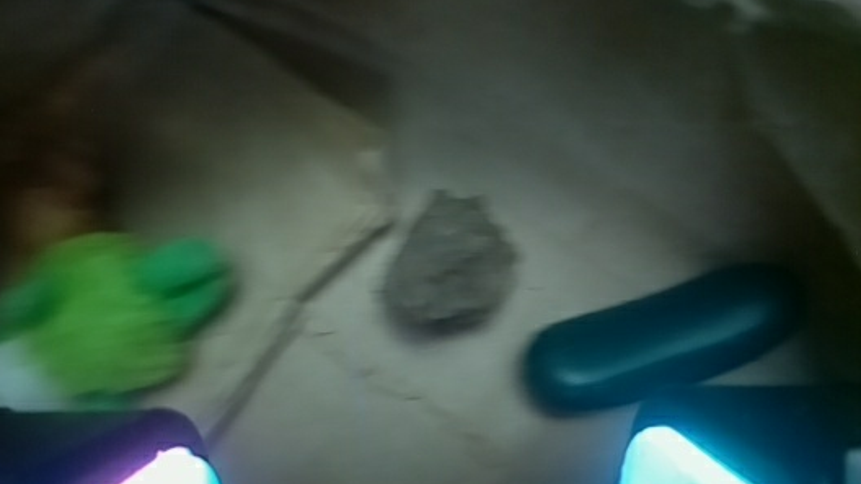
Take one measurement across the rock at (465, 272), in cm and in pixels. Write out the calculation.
Real size ≈ 2.8 cm
Edges: (406, 240), (505, 294)
Size in the image = sqrt((505 - 406)^2 + (294 - 240)^2) = 113 px
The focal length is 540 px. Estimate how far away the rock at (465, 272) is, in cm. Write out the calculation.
Depth = focal length * real size / size in the image = 540 * 2.8 / 113 = 13.4 cm
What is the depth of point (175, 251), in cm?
13.5
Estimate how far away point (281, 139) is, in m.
0.156
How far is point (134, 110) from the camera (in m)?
0.161
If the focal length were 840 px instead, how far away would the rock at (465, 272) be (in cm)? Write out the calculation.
Depth = focal length * real size / size in the image = 840 * 2.8 / 113 = 20.8 cm
